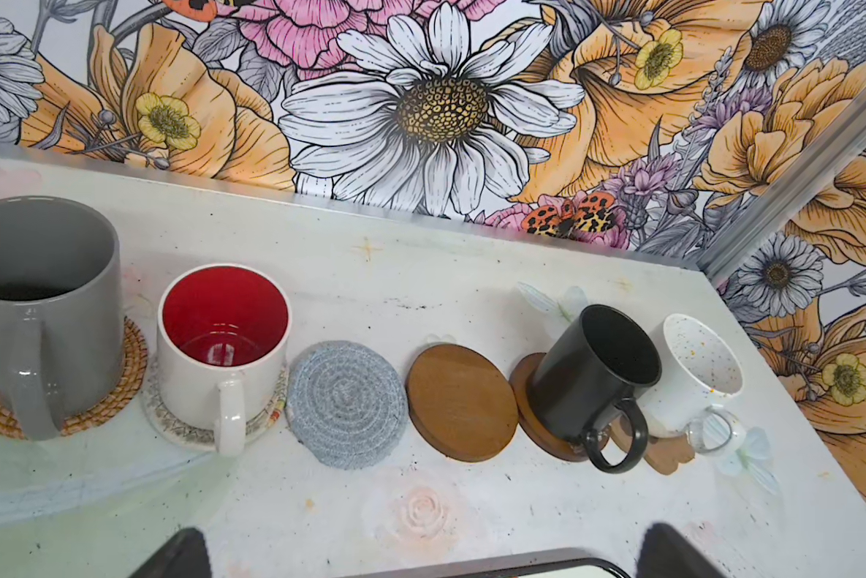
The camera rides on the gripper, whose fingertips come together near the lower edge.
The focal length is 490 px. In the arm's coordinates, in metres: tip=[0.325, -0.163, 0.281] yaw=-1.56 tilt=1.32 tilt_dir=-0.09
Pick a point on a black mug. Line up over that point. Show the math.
Black mug: pixel (593, 374)
Going straight down, the gripper lands: below the picture
Error right in the picture ≈ 0.215 m
Error up in the picture ≈ 0.216 m
Picture right, in the arm's axes = (cos(yaw), sin(yaw)) = (cos(-1.56), sin(-1.56)) = (0.011, -1.000)
Picture up, in the arm's axes = (-sin(yaw), cos(yaw)) = (1.000, 0.011)
Move = error right × picture right + error up × picture up = 0.215 × (0.011, -1.000) + 0.216 × (1.000, 0.011) = (0.218, -0.213) m
New position = tip + move = (0.325, -0.163) + (0.218, -0.213) = (0.543, -0.376) m
Distance to move = √(0.218² + (-0.213)²) = 0.305 m
Lined up before moving (within 0.02 m)? 0.305 ≥ 0.02, so no
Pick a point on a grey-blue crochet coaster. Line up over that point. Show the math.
Grey-blue crochet coaster: pixel (348, 404)
Going straight down, the gripper lands: below the picture
Error right in the picture ≈ 0.031 m
Error up in the picture ≈ 0.203 m
Picture right, in the arm's axes = (cos(yaw), sin(yaw)) = (cos(-1.56), sin(-1.56)) = (0.011, -1.000)
Picture up, in the arm's axes = (-sin(yaw), cos(yaw)) = (1.000, 0.011)
Move = error right × picture right + error up × picture up = 0.031 × (0.011, -1.000) + 0.203 × (1.000, 0.011) = (0.203, -0.029) m
New position = tip + move = (0.325, -0.163) + (0.203, -0.029) = (0.528, -0.192) m
Distance to move = √(0.203² + (-0.029)²) = 0.205 m
Lined up before moving (within 0.02 m)? 0.205 ≥ 0.02, so no
